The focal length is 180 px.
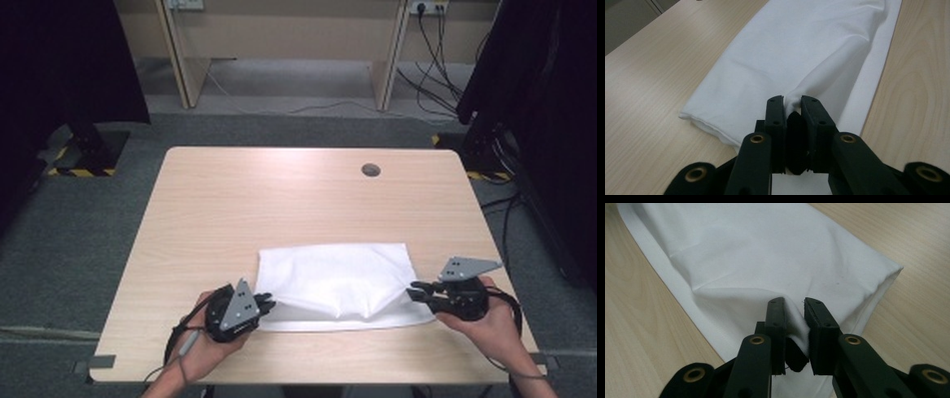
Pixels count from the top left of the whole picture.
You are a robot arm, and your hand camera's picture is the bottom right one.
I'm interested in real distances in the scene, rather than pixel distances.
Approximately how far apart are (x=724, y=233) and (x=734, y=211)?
4.0 centimetres

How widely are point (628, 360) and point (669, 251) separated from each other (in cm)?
11.4

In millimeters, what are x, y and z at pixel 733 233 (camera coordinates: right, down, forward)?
(-49, -75, 197)

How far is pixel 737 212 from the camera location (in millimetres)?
215

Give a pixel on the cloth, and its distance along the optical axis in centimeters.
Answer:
(768, 255), 18.0 centimeters

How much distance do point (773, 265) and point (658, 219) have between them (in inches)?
6.33

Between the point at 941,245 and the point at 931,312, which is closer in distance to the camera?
the point at 931,312

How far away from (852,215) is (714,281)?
0.650 feet

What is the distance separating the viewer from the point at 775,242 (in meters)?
0.189

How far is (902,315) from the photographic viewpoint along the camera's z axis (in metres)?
0.160

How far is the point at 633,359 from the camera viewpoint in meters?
0.142

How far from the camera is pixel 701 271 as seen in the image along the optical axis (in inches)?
6.85

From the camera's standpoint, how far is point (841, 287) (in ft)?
0.539

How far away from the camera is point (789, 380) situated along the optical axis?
0.103 metres

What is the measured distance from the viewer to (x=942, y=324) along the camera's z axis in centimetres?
15.5

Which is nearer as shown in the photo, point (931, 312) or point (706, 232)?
point (931, 312)

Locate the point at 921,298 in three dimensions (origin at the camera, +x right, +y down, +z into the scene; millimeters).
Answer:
(139, -2, 169)

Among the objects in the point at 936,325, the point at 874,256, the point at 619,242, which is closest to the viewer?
the point at 936,325
